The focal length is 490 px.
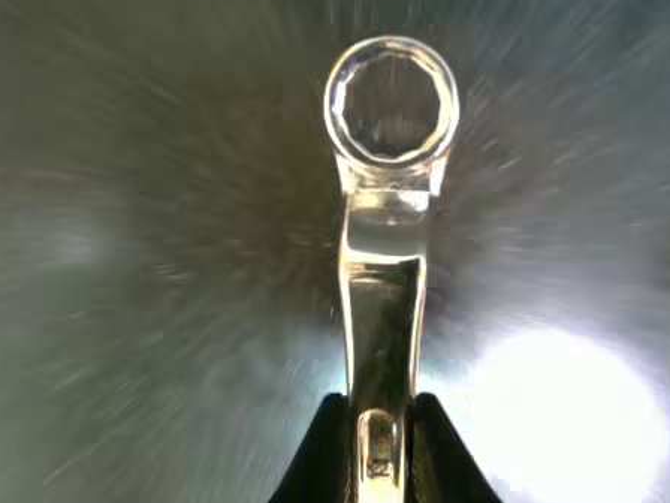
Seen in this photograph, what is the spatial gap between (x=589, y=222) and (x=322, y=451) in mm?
122

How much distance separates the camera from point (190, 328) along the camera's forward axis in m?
0.171

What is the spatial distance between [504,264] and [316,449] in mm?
104

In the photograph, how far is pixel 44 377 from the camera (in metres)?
0.178

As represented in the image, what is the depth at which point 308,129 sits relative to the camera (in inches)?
6.32

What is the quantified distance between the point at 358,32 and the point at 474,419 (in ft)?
0.443

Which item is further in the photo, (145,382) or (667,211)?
(145,382)

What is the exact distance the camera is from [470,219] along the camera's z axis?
15.8cm

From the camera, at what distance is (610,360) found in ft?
0.514

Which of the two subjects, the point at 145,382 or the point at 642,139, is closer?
the point at 642,139

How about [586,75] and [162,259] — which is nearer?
[586,75]

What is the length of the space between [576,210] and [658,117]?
0.128 feet

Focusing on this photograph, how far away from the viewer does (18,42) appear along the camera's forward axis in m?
0.169

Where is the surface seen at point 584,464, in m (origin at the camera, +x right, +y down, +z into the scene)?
(0.086, 0.073, 0.161)

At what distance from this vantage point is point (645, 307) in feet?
0.505

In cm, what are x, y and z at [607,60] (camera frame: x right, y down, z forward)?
(8.7, -6.1, 14.8)

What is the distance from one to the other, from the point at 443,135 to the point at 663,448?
130 mm

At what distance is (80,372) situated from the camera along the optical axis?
17.7cm

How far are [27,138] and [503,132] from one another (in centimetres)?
16.0

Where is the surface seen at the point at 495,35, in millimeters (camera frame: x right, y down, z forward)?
(52, -69, 151)

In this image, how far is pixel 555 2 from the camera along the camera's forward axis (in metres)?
0.148
